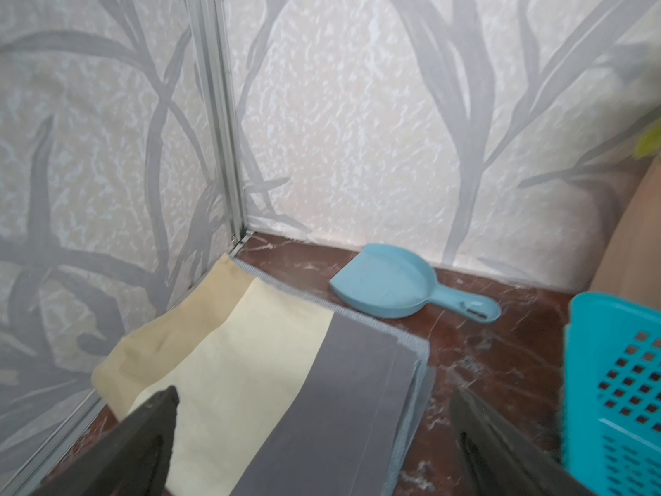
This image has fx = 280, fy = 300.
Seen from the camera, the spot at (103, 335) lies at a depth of 12.2 inches.
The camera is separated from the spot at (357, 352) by 11.6 inches.
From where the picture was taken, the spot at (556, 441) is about 10.5 inches away.
